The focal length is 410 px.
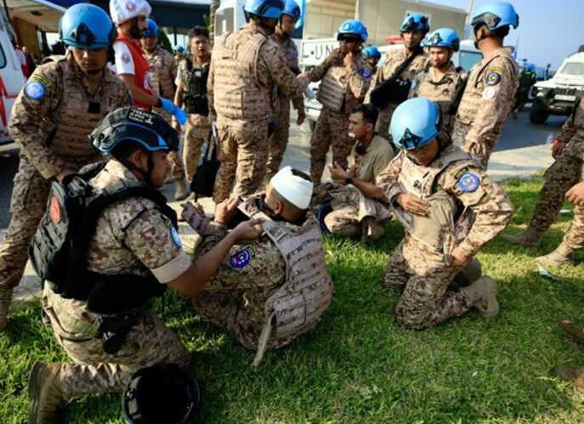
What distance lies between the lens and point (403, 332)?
2.81m

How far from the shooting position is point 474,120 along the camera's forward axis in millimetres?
3486

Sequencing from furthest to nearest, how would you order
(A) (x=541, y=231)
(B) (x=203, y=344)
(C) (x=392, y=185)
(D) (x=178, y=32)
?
(D) (x=178, y=32) > (A) (x=541, y=231) > (C) (x=392, y=185) > (B) (x=203, y=344)

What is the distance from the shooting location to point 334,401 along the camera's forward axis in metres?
2.24

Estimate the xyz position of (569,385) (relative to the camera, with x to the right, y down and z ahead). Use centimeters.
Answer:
(162, 101, 240)

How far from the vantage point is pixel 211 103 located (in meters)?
4.14

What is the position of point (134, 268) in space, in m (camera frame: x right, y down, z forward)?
(-0.73, 0.26, 1.89)

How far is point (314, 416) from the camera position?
7.00 feet

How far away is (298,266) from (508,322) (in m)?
1.75

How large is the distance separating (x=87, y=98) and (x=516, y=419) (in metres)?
3.02

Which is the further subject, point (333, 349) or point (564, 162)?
point (564, 162)

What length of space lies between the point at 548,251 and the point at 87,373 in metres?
4.07

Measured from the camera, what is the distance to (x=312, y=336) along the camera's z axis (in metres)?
2.70

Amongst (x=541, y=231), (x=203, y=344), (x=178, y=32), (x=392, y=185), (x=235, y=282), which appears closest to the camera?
(x=235, y=282)

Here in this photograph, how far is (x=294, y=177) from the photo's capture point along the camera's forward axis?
219cm

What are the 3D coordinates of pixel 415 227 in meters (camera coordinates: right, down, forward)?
(0.87, 0.11, 2.89)

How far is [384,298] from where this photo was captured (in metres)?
3.15

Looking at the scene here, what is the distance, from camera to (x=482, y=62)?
11.4 feet

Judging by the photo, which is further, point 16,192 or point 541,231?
point 541,231

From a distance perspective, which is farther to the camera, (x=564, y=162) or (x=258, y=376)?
(x=564, y=162)

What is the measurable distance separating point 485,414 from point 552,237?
285 cm

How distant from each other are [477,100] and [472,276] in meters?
1.56

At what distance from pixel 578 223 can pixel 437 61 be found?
1.96m
